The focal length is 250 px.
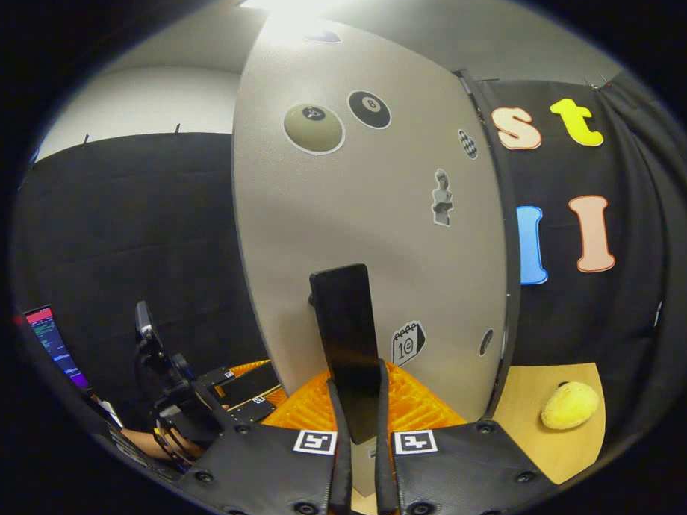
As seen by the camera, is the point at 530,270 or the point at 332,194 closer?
the point at 332,194

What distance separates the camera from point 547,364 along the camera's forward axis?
545 mm

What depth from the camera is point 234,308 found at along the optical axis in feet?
3.363

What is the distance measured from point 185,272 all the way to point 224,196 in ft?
1.513

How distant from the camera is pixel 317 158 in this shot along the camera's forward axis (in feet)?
0.442

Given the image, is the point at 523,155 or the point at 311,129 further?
the point at 523,155

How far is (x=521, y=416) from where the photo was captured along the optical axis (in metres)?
0.357

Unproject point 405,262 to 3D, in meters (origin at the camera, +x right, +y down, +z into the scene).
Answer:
(0.046, 0.004, 0.173)

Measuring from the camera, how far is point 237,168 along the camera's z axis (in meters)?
0.109

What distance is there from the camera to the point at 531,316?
0.599 m

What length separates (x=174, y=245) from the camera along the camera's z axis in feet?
3.030

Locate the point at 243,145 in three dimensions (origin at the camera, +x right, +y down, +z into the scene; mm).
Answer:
(-56, -69, 109)

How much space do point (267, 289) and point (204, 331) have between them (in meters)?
1.112

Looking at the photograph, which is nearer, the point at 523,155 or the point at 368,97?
the point at 368,97

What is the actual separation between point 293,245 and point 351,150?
84 millimetres

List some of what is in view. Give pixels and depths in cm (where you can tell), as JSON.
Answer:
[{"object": "cabinet door", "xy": [370, 216], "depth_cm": 15.6}, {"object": "worktop", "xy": [541, 439]}]

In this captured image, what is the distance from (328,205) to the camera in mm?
139
